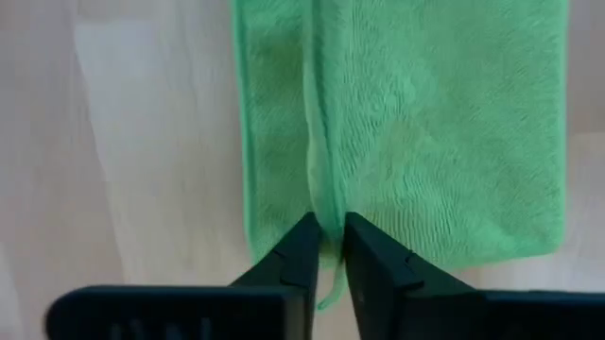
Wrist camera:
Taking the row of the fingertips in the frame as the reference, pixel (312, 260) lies below it.
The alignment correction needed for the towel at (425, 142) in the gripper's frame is 1.7 inches to the right and 0.9 inches up.
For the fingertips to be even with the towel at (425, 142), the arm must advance 1.4 inches.
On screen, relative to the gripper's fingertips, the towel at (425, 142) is higher.
